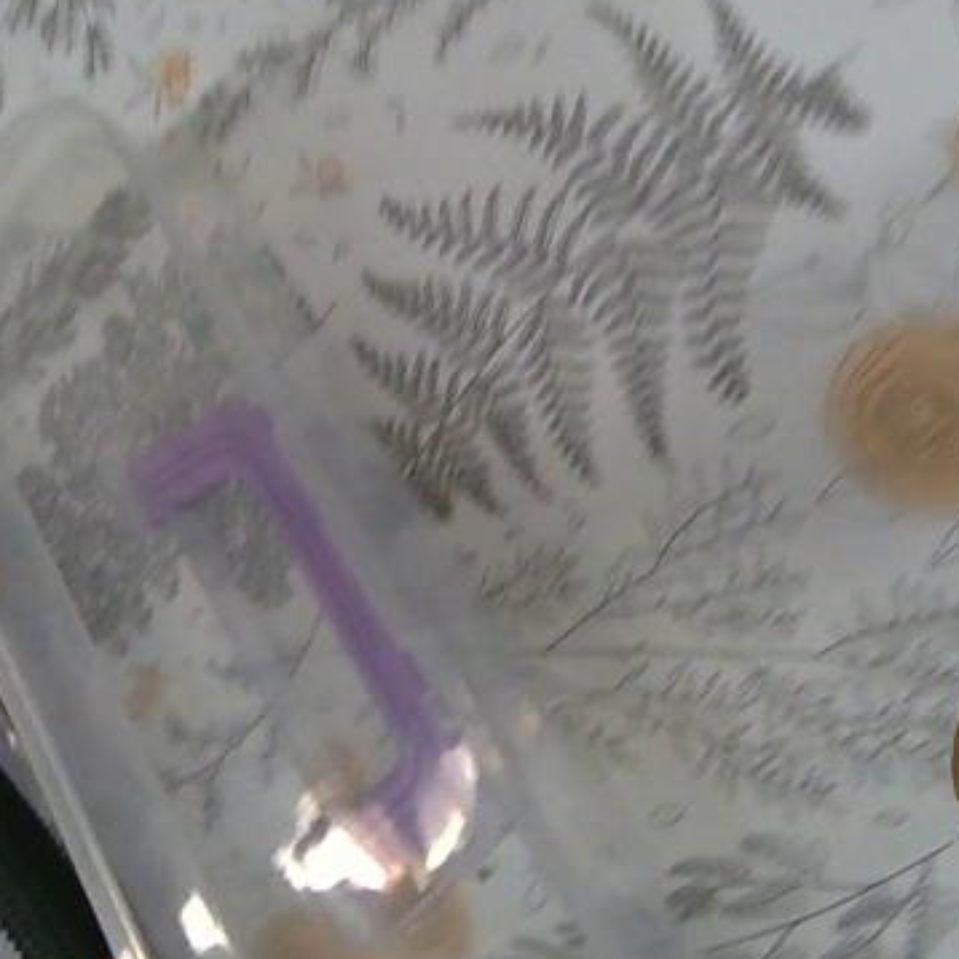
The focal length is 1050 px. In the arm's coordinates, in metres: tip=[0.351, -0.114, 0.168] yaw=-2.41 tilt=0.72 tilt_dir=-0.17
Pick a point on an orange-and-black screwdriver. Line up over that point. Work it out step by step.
Orange-and-black screwdriver: at (17, 863)
Going straight down, the gripper lands at: (767, 551)
Gap right in the image ≈ -0.098 m
Gap up in the image ≈ -0.041 m
Image right, in the arm's axes = (cos(yaw), sin(yaw)) = (cos(-2.41), sin(-2.41)) = (-0.744, -0.668)
Image up, in the arm's axes = (-sin(yaw), cos(yaw)) = (0.668, -0.744)
Move = gap right × image right + gap up × image up = -0.098 × (-0.744, -0.668) + (-0.041) × (0.668, -0.744) = (0.046, 0.096) m
Target = tip + move = (0.351, -0.114) + (0.046, 0.096) = (0.397, -0.018) m
Length of the move = √(0.046² + 0.096²) = 0.106 m
Lined up already (within 0.02 m)? 0.106 ≥ 0.02, so no
